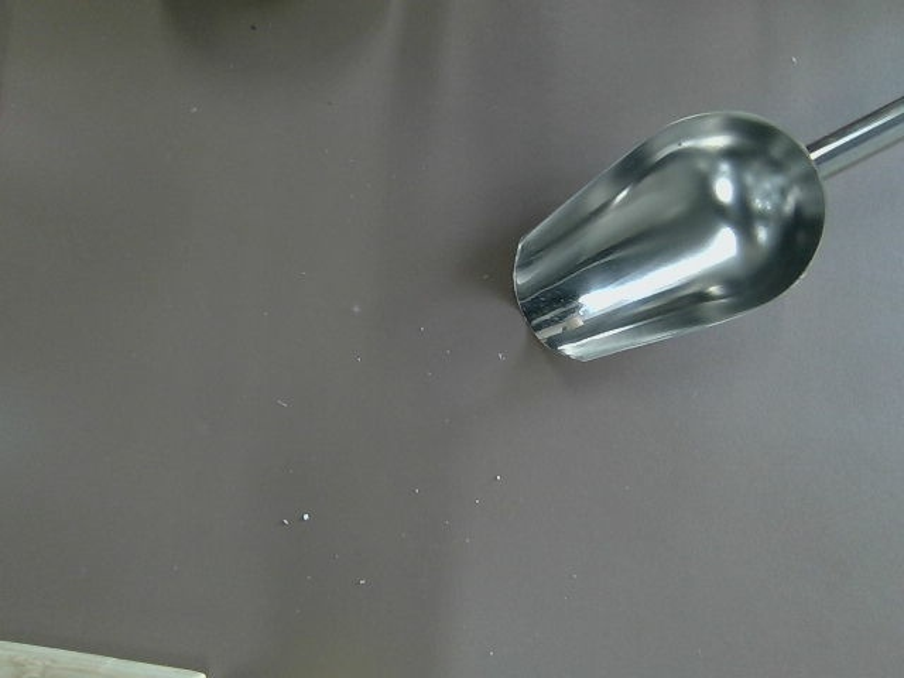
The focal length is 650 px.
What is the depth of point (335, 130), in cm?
36.2
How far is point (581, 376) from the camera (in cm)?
33.7
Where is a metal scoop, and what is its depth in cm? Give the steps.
Location: (680, 243)
Edges: (686, 119), (744, 311)
Size in pixels = √((744 − 686)² + (311 − 119)²) = 201 px
Physical size ≈ 8.8 cm
Depth = focal length × physical size / size in pixels = 650 × 8.8 / 201 = 28.5 cm
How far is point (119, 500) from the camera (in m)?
0.346
